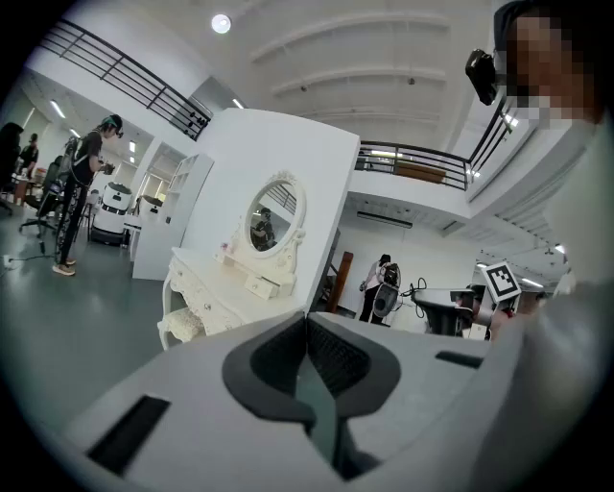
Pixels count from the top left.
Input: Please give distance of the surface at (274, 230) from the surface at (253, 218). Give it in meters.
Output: 0.27
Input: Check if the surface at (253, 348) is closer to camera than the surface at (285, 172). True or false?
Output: true
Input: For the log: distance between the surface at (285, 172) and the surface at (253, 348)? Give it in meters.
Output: 1.20
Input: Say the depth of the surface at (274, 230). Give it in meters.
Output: 1.09
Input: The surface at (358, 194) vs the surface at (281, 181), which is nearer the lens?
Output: surface at (281, 181)
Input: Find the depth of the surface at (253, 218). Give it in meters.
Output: 1.21
